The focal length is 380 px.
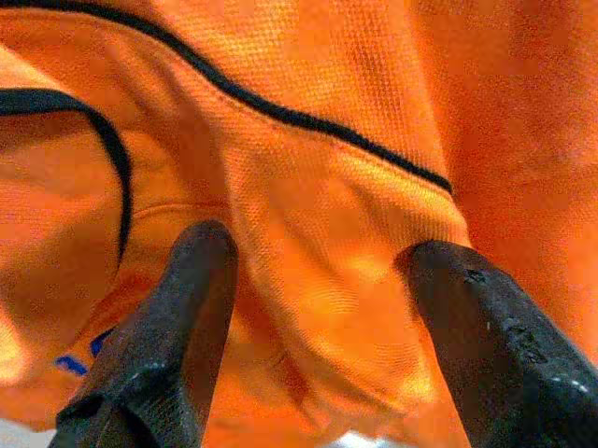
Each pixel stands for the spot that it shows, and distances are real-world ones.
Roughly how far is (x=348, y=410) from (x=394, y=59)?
4.33 inches

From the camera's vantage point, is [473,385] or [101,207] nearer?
[473,385]

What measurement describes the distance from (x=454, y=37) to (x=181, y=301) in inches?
3.13

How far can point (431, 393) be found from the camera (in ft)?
0.381

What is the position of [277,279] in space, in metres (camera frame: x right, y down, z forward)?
(-0.006, 0.016, 0.102)

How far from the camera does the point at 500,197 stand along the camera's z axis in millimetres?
102

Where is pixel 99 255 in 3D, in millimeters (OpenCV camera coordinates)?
(-57, 10, 106)

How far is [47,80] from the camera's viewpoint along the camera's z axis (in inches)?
3.36

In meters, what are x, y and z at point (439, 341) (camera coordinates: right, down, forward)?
(0.033, 0.029, 0.090)

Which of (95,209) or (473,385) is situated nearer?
(473,385)

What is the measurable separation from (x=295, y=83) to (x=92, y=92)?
0.055m

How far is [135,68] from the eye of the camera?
0.085 metres

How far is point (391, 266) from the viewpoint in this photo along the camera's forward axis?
103 millimetres

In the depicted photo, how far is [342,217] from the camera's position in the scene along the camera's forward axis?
95 mm

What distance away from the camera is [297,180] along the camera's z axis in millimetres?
87

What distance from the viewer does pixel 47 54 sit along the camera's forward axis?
0.293 feet

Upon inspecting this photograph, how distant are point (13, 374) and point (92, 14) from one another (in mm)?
92

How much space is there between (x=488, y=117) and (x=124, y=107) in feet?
0.302

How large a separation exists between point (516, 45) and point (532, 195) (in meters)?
0.038

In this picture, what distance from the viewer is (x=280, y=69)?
0.075 meters
